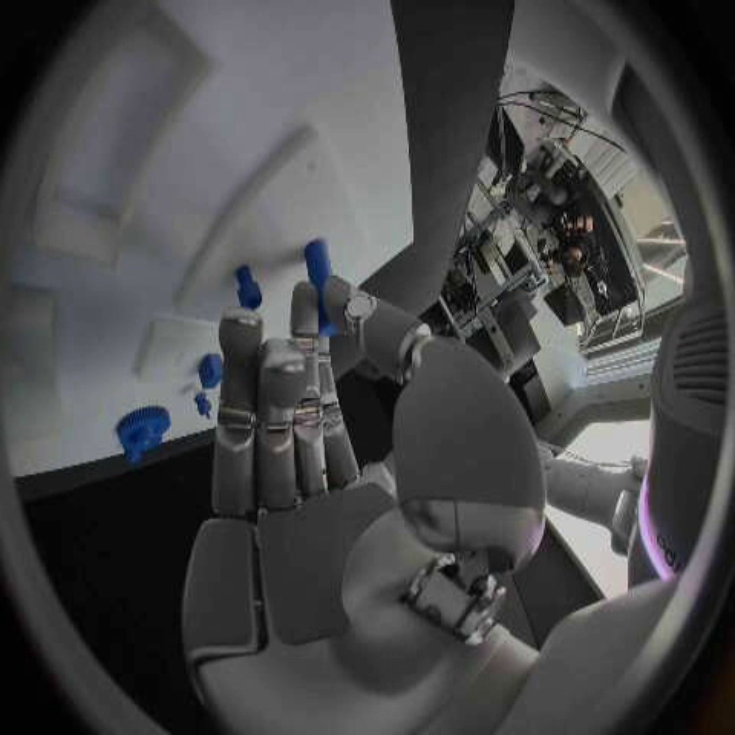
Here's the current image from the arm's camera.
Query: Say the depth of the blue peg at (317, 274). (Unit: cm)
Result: 12.6 cm
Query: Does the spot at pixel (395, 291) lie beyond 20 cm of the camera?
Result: Yes
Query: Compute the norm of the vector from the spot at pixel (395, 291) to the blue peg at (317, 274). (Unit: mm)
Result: 226 mm
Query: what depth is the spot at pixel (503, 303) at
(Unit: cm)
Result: 111.1 cm
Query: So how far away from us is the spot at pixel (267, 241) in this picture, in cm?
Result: 10.6 cm
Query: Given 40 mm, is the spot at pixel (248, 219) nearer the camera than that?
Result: No
